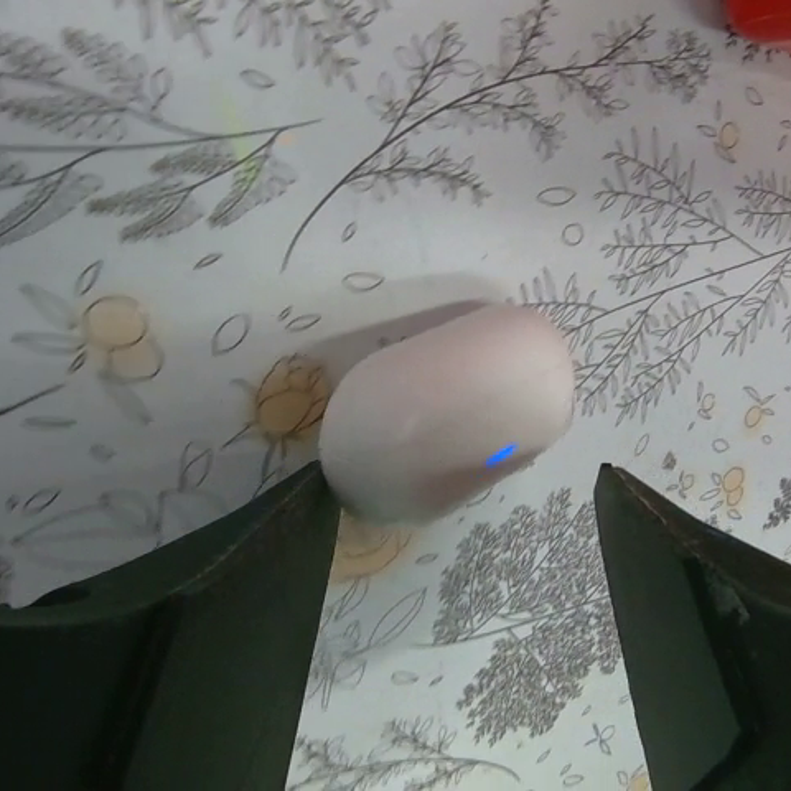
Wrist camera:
The approach-axis offset between the TCP and the fern-print cloth near column 216, row 193 is 30 mm.
With the gripper as reference, the fern-print cloth near column 216, row 193 sits to the left.
